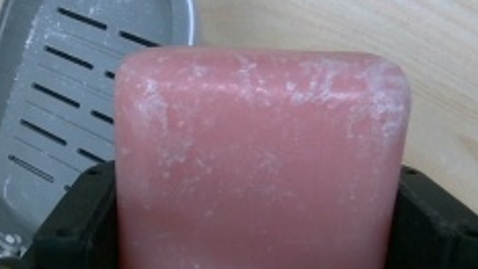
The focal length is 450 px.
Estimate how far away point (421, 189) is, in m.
0.080
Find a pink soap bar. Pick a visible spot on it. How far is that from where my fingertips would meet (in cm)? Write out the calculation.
Where the fingertips would meet: at (243, 190), depth ~ 11.2 cm
Pink soap bar: at (261, 132), depth ~ 6.6 cm
Ahead = object depth - fingertip depth = 6.6 - 11.2 = -4.6 cm
Right of the fingertips ~ -0.1 cm
Down from the fingertips ~ -1.1 cm
Distance = sqrt(ahead**2 + right**2 + down**2) = sqrt((-4.6)**2 + (-0.1)**2 + (-1.1)**2) = 4.7 cm
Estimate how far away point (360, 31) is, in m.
0.200
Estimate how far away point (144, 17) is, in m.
0.169
